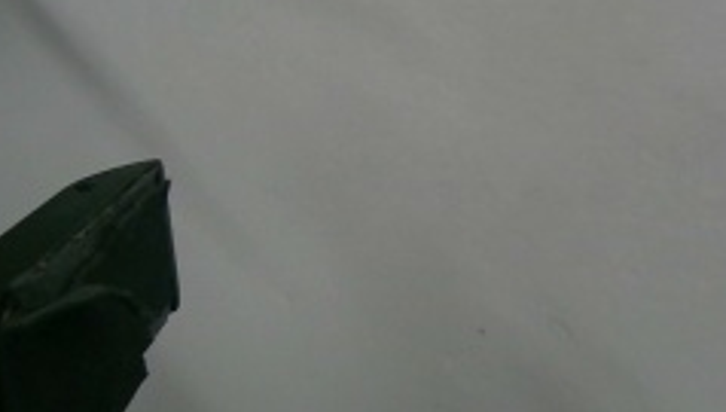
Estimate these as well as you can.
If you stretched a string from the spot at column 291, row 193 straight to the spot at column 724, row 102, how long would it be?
The distance is about 5.2 in.
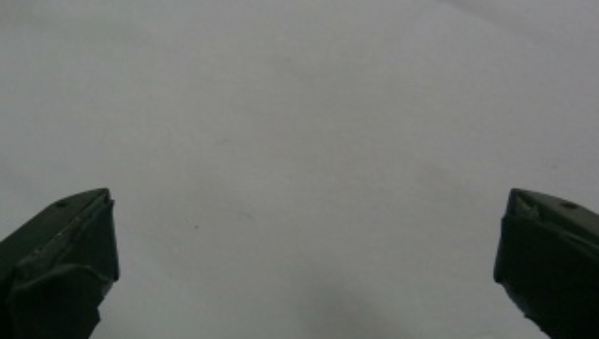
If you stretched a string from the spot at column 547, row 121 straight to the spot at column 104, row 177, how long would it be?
The distance is about 7.9 in.
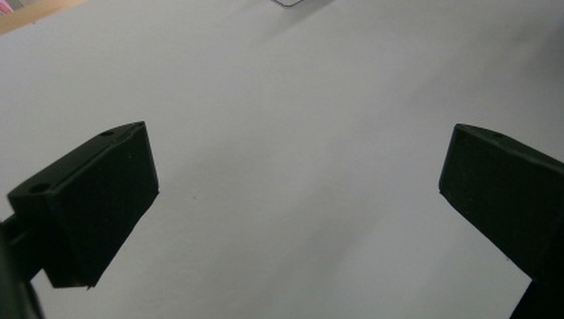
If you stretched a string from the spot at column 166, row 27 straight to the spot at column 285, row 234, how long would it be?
The distance is about 10.6 in.
